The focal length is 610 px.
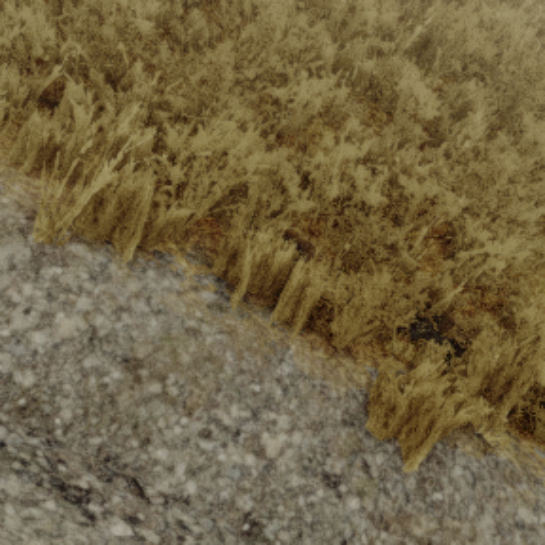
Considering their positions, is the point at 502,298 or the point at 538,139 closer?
the point at 502,298

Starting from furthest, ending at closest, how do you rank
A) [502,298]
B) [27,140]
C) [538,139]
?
[538,139] > [502,298] > [27,140]

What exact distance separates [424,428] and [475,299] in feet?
5.54

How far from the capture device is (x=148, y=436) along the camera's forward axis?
245 centimetres

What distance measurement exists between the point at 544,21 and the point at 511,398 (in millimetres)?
4588

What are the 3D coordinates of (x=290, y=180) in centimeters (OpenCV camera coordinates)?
(13, -56, 384)

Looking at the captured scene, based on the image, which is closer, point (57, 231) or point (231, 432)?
point (231, 432)

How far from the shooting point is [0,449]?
219cm

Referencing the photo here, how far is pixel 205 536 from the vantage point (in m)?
2.28

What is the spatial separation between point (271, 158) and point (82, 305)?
55.5 inches

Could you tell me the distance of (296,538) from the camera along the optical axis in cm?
243

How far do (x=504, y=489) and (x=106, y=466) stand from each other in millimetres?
1932

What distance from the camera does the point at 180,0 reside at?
173 inches

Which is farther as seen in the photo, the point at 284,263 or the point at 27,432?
the point at 284,263

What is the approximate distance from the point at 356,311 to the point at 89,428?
4.61 feet

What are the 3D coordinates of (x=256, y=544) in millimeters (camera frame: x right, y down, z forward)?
(-58, 1090, 2361)

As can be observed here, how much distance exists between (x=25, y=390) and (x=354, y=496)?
1433mm

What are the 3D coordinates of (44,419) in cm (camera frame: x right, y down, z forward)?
(-87, 57, 236)

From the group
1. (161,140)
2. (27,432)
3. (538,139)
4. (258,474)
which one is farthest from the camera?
(538,139)

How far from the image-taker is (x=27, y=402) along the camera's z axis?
2367 millimetres

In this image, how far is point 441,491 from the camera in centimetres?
276

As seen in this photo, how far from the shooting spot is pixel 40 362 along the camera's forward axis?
2461 mm

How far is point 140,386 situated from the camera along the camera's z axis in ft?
8.32
